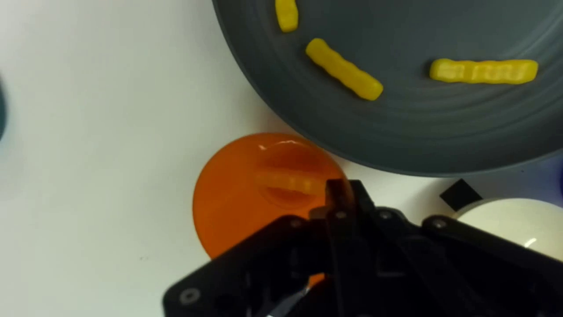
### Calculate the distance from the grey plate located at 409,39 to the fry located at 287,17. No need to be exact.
7 centimetres

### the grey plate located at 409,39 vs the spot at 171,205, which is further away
The spot at 171,205

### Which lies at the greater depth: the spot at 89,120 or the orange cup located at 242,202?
The spot at 89,120

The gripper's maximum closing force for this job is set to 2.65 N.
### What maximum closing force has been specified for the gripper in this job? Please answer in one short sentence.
The maximum closing force is 2.65 N.

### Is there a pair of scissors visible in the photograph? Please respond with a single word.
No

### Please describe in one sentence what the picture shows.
A black gripper is positioned over an orange cup-like container on a white surface, beside a dark grey plate holding yellow, stick-shaped pieces and a white round item.

